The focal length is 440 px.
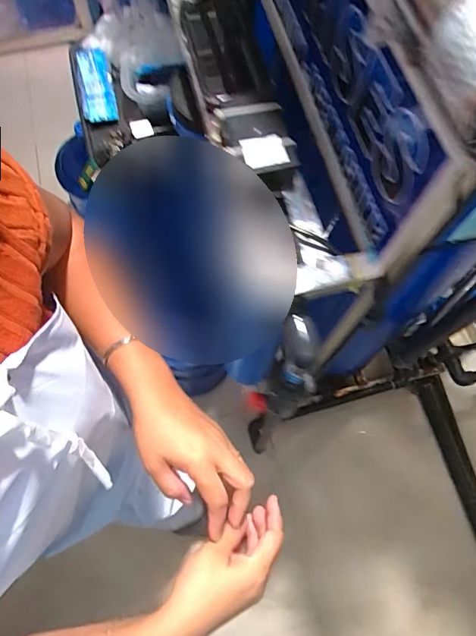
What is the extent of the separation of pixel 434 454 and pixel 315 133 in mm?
1250

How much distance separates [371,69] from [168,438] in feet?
1.168

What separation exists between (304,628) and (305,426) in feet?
1.891

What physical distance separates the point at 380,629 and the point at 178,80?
1.448 m

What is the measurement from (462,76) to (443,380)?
4.540 feet

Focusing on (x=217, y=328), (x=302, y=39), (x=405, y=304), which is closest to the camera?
(x=302, y=39)

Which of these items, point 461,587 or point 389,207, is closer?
point 389,207

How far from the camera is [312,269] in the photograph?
1.459 feet

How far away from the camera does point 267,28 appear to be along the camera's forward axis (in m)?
0.630

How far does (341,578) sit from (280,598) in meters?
0.198

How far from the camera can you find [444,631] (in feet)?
4.044

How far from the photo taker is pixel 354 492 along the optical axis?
1440 millimetres

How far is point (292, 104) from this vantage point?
55.7 cm

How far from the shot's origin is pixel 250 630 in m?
1.264

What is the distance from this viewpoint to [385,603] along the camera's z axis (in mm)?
1278

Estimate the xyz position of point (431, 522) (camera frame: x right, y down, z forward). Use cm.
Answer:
(59.8, 63.1, 136.3)

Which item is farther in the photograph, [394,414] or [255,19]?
[394,414]

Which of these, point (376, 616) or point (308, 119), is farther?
point (376, 616)

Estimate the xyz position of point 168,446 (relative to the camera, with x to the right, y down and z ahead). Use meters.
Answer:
(-0.062, 0.115, 0.394)

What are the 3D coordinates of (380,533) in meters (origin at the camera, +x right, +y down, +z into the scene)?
(0.447, 0.675, 1.382)

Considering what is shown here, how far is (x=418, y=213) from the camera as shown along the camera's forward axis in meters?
0.358

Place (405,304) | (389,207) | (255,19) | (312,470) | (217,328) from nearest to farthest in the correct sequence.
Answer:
(389,207), (255,19), (405,304), (217,328), (312,470)

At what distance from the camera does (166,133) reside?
2.540 ft
